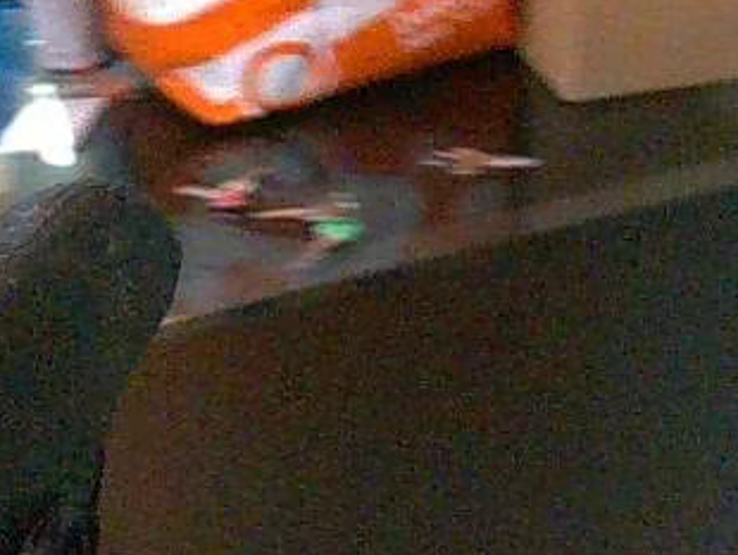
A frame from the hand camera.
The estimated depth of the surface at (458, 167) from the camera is 24 inches.
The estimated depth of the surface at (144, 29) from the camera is 25 inches.
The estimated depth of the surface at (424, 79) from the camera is 28 inches.
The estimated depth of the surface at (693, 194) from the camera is 22 inches.
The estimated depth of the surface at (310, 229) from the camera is 22 inches.
